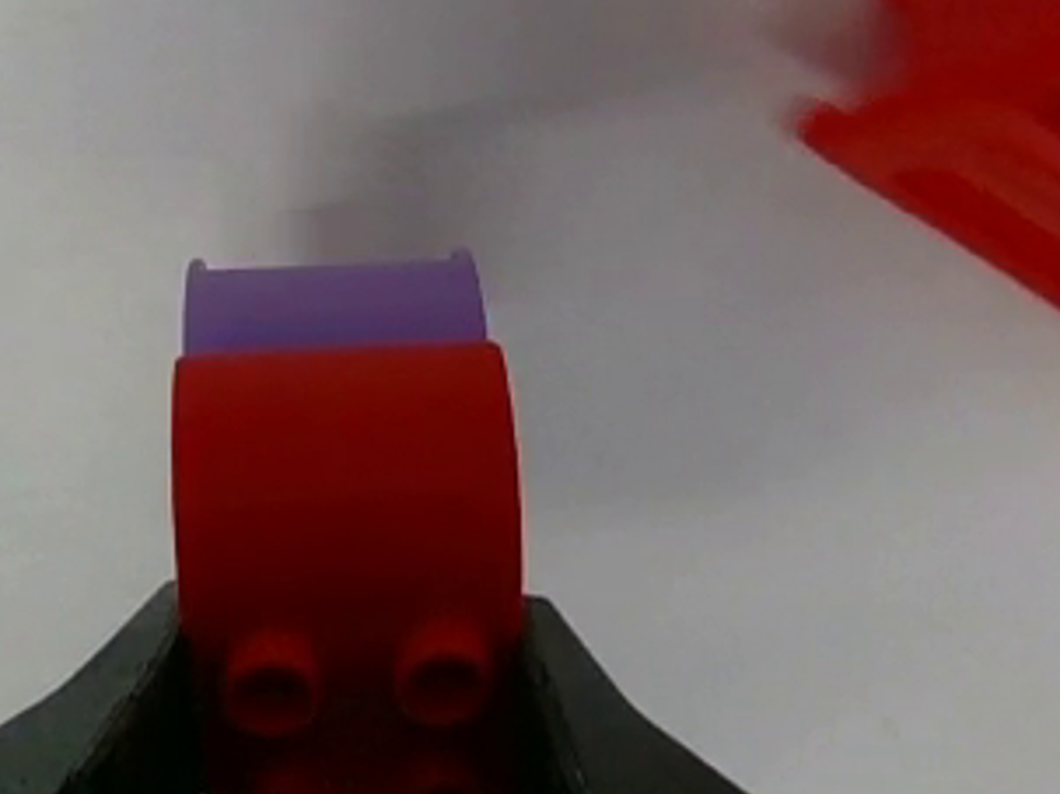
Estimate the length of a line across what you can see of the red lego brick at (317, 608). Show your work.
Physical size ≈ 3.2 cm
Opposite edges: (183, 617), (518, 597)
Size in pixels = √((518 − 183)² + (617 − 597)²) = 336 px
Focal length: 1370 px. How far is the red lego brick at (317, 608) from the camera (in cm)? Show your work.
Distance = focal length × physical size ÷ size in pixels = 1370 × 3.2 ÷ 336 = 13.0 cm
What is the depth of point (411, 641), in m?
0.13
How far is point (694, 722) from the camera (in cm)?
29.3
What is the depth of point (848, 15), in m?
0.22
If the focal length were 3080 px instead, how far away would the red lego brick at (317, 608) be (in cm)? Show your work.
Distance = focal length × physical size ÷ size in pixels = 3080 × 3.2 ÷ 336 = 29.3 cm
